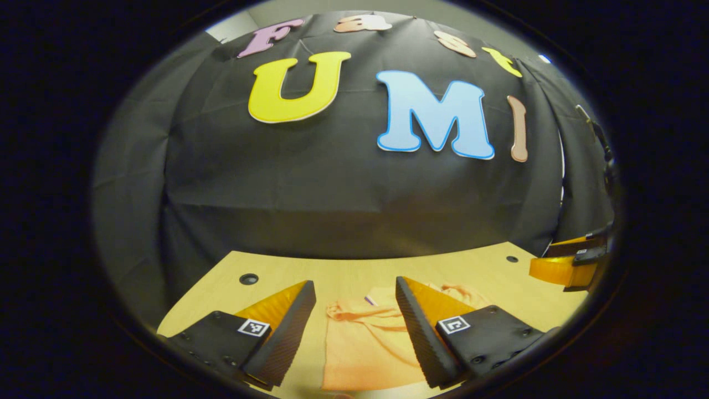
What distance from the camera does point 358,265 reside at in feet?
1.58

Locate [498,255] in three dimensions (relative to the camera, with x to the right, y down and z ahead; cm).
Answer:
(53.7, 21.6, 47.1)

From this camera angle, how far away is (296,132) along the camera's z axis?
441 millimetres

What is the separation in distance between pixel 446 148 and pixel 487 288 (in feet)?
1.54

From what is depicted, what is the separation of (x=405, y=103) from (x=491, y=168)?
384 mm

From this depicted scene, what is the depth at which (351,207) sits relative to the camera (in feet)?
1.60

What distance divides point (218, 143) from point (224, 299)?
532 millimetres

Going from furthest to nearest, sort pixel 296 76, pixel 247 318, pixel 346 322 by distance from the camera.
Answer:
pixel 296 76, pixel 346 322, pixel 247 318

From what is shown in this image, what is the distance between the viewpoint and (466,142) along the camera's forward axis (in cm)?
44.4

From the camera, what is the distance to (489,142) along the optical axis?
447 mm

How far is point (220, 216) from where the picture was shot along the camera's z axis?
478mm

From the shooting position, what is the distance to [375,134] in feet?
1.48

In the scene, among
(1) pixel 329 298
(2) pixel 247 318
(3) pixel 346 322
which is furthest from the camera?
(1) pixel 329 298

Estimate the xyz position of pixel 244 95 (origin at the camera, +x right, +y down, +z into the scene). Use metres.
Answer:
(-0.380, -0.427, 0.407)

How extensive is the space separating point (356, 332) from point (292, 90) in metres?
0.72

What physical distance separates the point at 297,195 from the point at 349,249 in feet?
0.78

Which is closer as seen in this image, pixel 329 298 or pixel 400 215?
pixel 329 298

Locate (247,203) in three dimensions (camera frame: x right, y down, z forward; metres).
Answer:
(-0.331, -0.002, 0.475)

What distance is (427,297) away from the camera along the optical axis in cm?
9.6

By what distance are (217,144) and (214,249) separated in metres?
0.44

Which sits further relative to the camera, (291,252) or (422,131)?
(291,252)

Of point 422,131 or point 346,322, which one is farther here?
point 422,131

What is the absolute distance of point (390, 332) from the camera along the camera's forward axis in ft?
0.78
